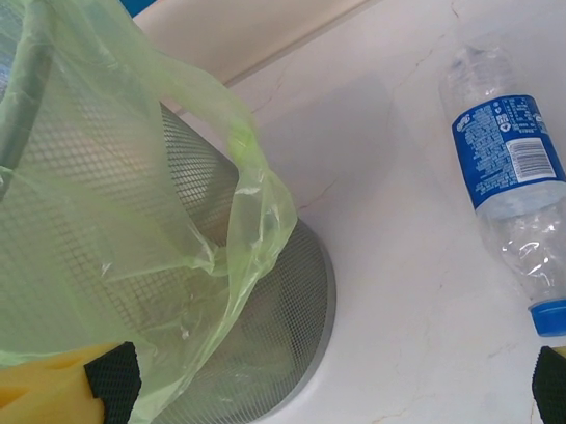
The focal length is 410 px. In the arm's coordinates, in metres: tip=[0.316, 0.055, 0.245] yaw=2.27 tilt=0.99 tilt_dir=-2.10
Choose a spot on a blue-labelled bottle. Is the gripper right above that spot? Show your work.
Blue-labelled bottle: at (515, 194)
Spot straight below the gripper: (490, 394)
Error right in the image ≈ 0.042 m
Error up in the image ≈ 0.125 m
Image right, in the arm's axes = (cos(yaw), sin(yaw)) = (cos(2.27), sin(2.27)) = (-0.644, 0.765)
Image up, in the arm's axes = (-sin(yaw), cos(yaw)) = (-0.765, -0.644)
Move = error right × image right + error up × image up = 0.042 × (-0.644, 0.765) + 0.125 × (-0.765, -0.644) = (-0.123, -0.048) m
New position = tip + move = (0.316, 0.055) + (-0.123, -0.048) = (0.193, 0.007) m
Length of the move = √((-0.123)² + (-0.048)²) = 0.132 m
Lined up (within 0.02 m)? 0.132 ≥ 0.02, so no
